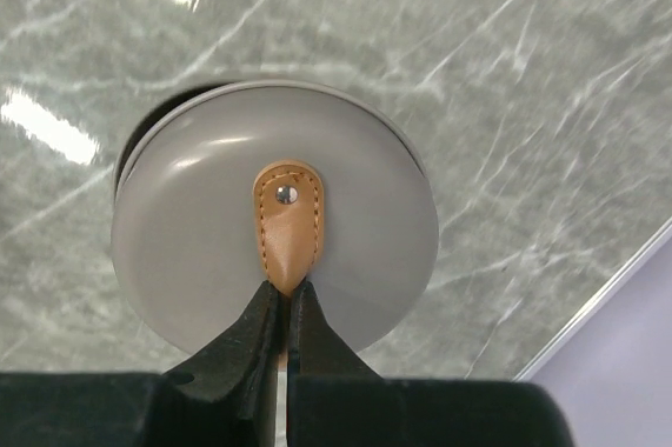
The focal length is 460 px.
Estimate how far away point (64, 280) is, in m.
0.373
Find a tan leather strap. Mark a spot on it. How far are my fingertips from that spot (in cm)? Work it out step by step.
Where the fingertips would meet: pixel (287, 289), depth ≈ 14.9 cm
Tan leather strap: pixel (288, 192), depth ≈ 12.8 cm
Ahead = object depth − fingertip depth = 12.8 − 14.9 = -2.1 cm
Right of the fingertips ≈ 0.1 cm
Down from the fingertips ≈ -2.9 cm
Distance = √(ahead² + right² + down²) = √((-2.1)² + 0.1² + (-2.9)²) = 3.6 cm
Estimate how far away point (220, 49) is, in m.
0.325
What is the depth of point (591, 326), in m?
0.439
